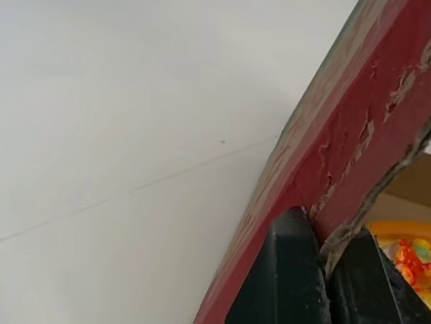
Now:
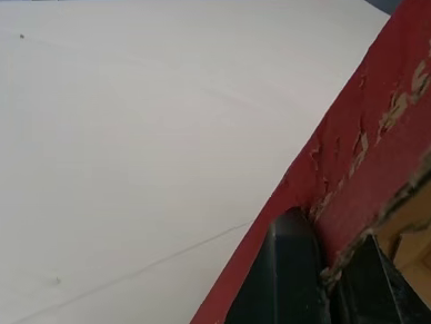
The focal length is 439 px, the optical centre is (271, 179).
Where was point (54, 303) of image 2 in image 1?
[226, 155]
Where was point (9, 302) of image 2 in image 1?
[197, 154]
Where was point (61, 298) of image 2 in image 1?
[230, 153]
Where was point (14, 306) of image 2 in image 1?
[201, 156]
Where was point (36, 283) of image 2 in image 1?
[210, 144]
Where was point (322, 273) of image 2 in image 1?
on the gripper
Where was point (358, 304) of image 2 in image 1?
on the gripper
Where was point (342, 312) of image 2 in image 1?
on the gripper
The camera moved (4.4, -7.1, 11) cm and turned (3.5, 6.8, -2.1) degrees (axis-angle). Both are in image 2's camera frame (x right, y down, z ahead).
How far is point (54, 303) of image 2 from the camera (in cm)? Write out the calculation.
Same point in image 1: (226, 155)
Lens distortion: small
With the camera's turn undone = (226, 155) rotated by (-3.5, -6.8, 2.1) degrees = (173, 179)
Shift in y = 179 − 303 = -124 px
Pixels from centre = 179 − 179 = 0 px
Depth = (focal length × move down − pixels from centre × move ahead) ÷ shift = (439 × (-7.1) − 0 × 11) ÷ (-124) = (-3116.9 − 0) ÷ (-124) = -3116.9 ÷ (-124) = 25.1 cm
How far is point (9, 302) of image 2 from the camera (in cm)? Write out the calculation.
Same point in image 1: (197, 154)
Lens distortion: small
With the camera's turn undone = (197, 154) rotated by (-3.5, -6.8, 2.1) degrees = (143, 177)
Shift in x = 143 − 9 = 134 px
Pixels from centre = 143 − 271 = -128 px
Depth = (focal length × move right − pixels from centre × move ahead) ÷ shift = (439 × 4.4 − (-128) × 11) ÷ 134 = (1931.6 − (-1408)) ÷ 134 = 3339.6 ÷ 134 = 24.9 cm
